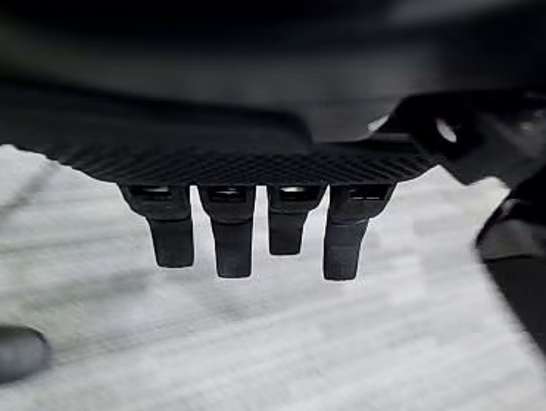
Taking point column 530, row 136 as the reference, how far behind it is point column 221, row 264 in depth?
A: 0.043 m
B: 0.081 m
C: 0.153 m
C
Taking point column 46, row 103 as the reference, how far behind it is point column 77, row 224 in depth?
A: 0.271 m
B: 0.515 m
B
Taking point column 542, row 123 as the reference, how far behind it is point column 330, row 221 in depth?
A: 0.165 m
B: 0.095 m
B
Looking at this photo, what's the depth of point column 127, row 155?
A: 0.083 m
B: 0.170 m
A
